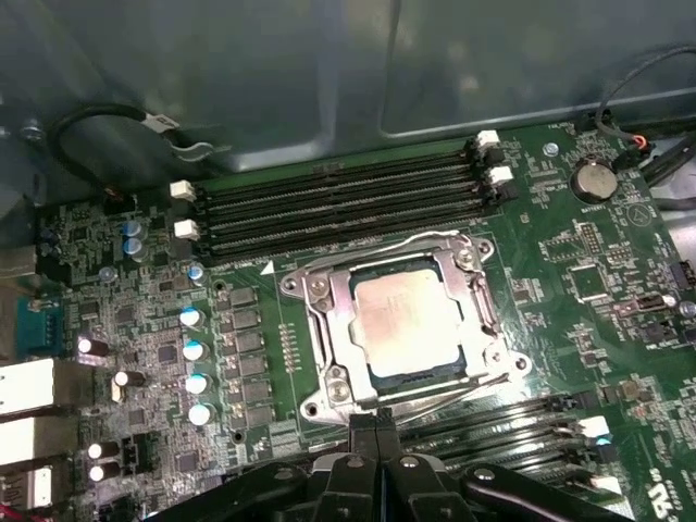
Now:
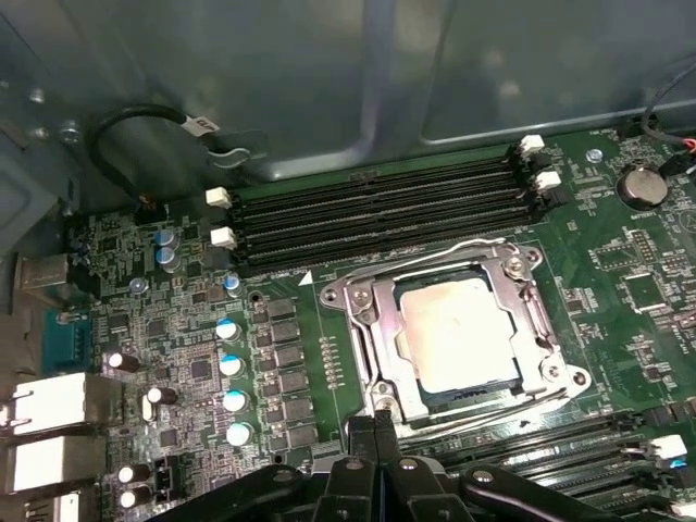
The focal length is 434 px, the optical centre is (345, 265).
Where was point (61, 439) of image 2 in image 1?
[32, 420]
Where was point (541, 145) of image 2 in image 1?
[495, 140]
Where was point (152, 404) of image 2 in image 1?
[120, 386]
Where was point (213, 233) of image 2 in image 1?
[177, 225]
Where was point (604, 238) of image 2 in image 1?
[554, 231]
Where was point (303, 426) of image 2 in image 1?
[262, 407]
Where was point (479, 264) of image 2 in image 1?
[431, 256]
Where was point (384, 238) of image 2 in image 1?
[342, 230]
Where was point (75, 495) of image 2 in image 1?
[47, 470]
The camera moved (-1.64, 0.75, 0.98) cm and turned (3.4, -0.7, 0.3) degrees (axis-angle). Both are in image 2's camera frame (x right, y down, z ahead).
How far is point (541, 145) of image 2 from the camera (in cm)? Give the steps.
Match in image 1: (495, 140)
Lens distortion: small
Without the rotation = (495, 140) rotated by (-3.4, 0.7, -0.3) degrees = (498, 166)
Parallax in x = 498 - 541 = -43 px
Pixels from centre = 498 - 345 = 153 px
Depth = (focal length · move right - pixels from centre · move ahead) / parallax = (434 · (-1.64) - 153 · 0.98) / (-43) = (-711.76 - 149.94) / (-43) = -861.7 / (-43) = 20.0 cm
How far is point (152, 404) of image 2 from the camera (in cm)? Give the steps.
Match in image 1: (120, 386)
Lens distortion: small
Without the rotation = (120, 386) rotated by (-3.4, 0.7, -0.3) degrees = (123, 415)
Parallax in x = 123 - 152 = -29 px
Pixels from centre = 123 - 345 = -222 px
Depth = (focal length · move right - pixels from centre · move ahead) / parallax = (434 · (-1.64) - (-222) · 0.98) / (-29) = (-711.76 - (-217.56)) / (-29) = -494.2 / (-29) = 17.0 cm
